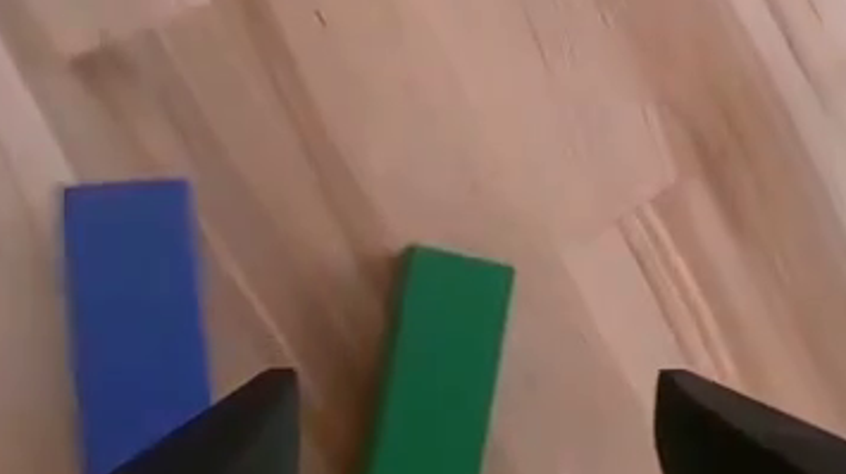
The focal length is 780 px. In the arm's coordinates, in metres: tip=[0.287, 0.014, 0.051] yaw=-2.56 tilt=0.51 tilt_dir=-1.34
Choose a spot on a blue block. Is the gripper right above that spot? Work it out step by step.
Blue block: pixel (134, 327)
Going straight down, the gripper lands at: (429, 387)
Offset right in the picture: about -0.058 m
Offset up in the picture: about 0.012 m
Picture right, in the arm's axes = (cos(yaw), sin(yaw)) = (cos(-2.56), sin(-2.56)) = (-0.836, -0.549)
Picture up, in the arm's axes = (-sin(yaw), cos(yaw)) = (0.549, -0.836)
Move = offset right * picture right + offset up * picture up = -0.058 * (-0.836, -0.549) + 0.012 * (0.549, -0.836) = (0.055, 0.022) m
New position = tip + move = (0.287, 0.014) + (0.055, 0.022) = (0.342, 0.036) m
Distance to move = sqrt(0.055^2 + 0.022^2) = 0.059 m
Lined up (within 0.02 m)? 0.059 >= 0.02, so no
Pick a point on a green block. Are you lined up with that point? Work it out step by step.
Green block: pixel (427, 429)
Going straight down, the gripper lands at: (429, 387)
Offset right in the picture: about -0.001 m
Offset up in the picture: about -0.008 m
Picture right, in the arm's axes = (cos(yaw), sin(yaw)) = (cos(-2.56), sin(-2.56)) = (-0.836, -0.549)
Picture up, in the arm's axes = (-sin(yaw), cos(yaw)) = (0.549, -0.836)
Move = offset right * picture right + offset up * picture up = -0.001 * (-0.836, -0.549) + (-0.008) * (0.549, -0.836) = (-0.004, 0.007) m
New position = tip + move = (0.287, 0.014) + (-0.004, 0.007) = (0.283, 0.021) m
Distance to move = sqrt((-0.004)^2 + 0.007^2) = 0.008 m
Lined up (within 0.02 m)? 0.008 < 0.02, so yes
